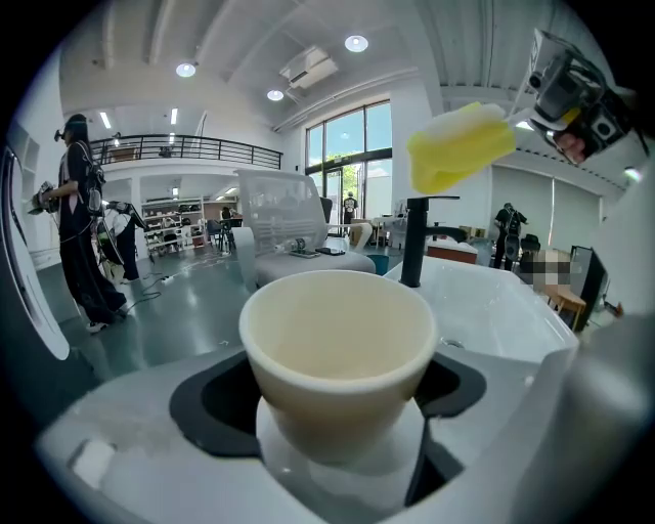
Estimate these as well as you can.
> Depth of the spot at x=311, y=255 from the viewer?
About 0.6 m.
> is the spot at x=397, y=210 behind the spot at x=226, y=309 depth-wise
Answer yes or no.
Yes.
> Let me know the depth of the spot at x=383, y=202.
Around 4.0 m.
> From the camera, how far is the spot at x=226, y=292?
Depth: 1.3 m.
